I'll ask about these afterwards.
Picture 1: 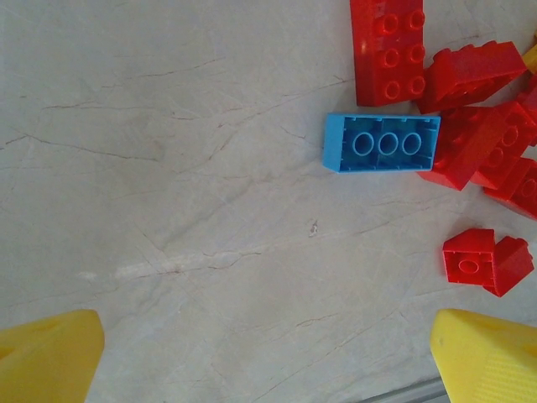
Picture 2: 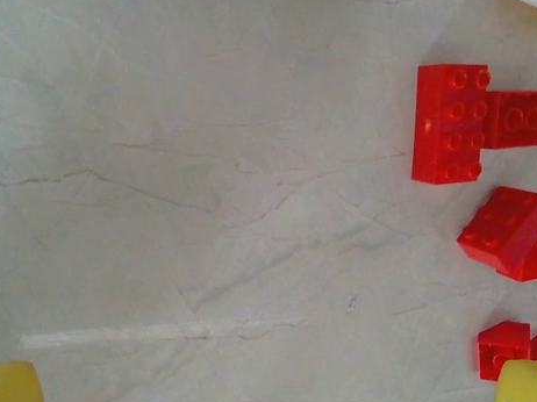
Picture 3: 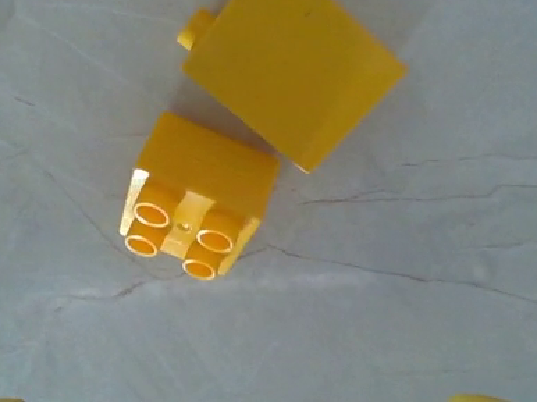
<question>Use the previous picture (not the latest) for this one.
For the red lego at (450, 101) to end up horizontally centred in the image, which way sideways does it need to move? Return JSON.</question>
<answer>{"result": "left"}</answer>
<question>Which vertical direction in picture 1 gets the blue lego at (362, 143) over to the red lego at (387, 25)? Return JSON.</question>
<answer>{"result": "up"}</answer>
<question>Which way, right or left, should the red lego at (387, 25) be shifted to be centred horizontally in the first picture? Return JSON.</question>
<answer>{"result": "left"}</answer>
